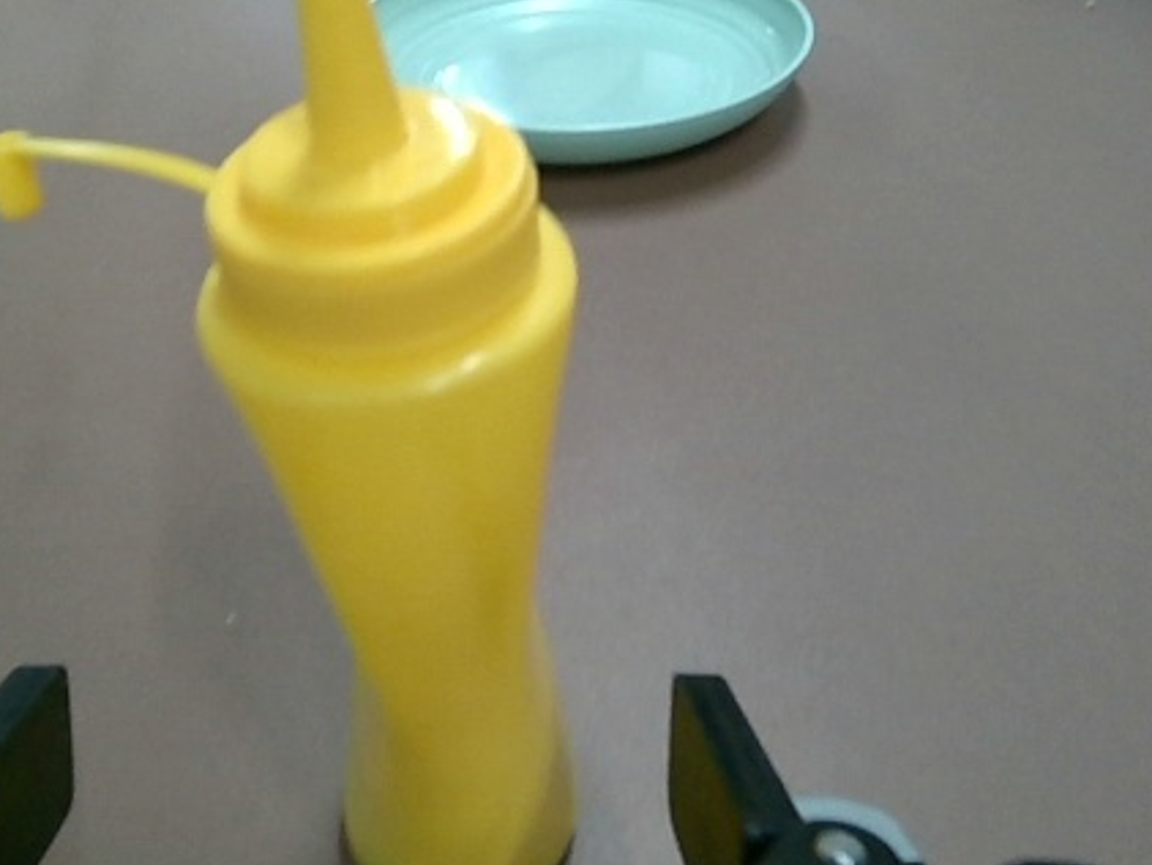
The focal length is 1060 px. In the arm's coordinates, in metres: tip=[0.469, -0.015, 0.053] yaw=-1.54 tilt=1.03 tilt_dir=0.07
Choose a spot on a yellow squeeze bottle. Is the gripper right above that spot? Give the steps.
Yellow squeeze bottle: at (389, 446)
Where the gripper would land: (379, 696)
Offset right in the picture ≈ 0.008 m
Offset up in the picture ≈ -0.002 m
Picture right, in the arm's axes = (cos(yaw), sin(yaw)) = (cos(-1.54), sin(-1.54)) = (0.031, -1.000)
Picture up, in the arm's axes = (-sin(yaw), cos(yaw)) = (1.000, 0.031)
Move = offset right · picture right + offset up · picture up = 0.008 · (0.031, -1.000) + (-0.002) · (1.000, 0.031) = (-0.002, -0.008) m
Target = tip + move = (0.469, -0.015) + (-0.002, -0.008) = (0.467, -0.023) m
Distance to move = √((-0.002)² + (-0.008)²) = 0.008 m
Lined up (within 0.02 m)? 0.008 < 0.02, so yes
